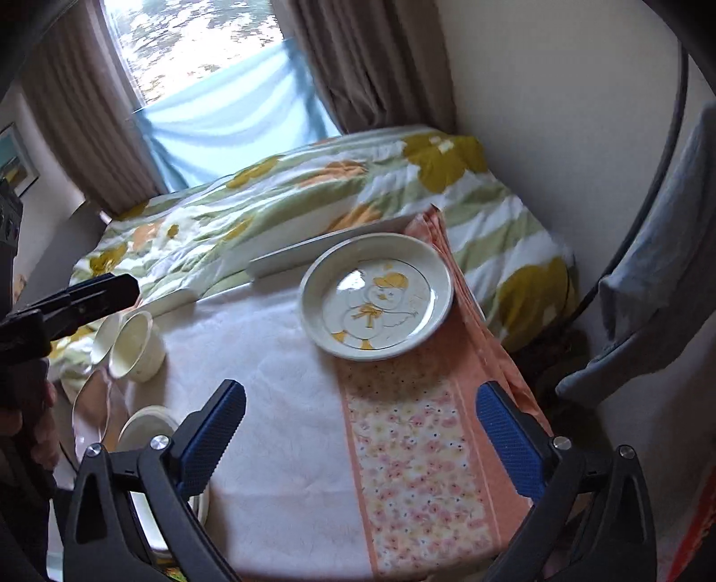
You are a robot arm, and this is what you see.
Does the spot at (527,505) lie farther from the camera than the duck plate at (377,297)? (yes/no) No.
